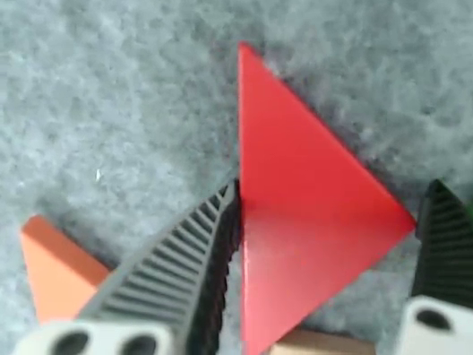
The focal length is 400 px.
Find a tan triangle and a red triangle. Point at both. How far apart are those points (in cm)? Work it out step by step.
Tan triangle: pixel (64, 274), depth ≈ 11.2 cm
Red triangle: pixel (321, 220), depth ≈ 11.2 cm
Gap in the image plane ≈ 7.2 cm
Depth gap = 11.2 − 11.2 = 0.0 cm
Straight-line distance = √(gap in the image plane² + depth gap²) = √(7.2² + 0.0²) = 7.2 cm
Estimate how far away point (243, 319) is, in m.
0.123
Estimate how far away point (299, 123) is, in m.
0.104
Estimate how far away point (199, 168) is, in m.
0.114
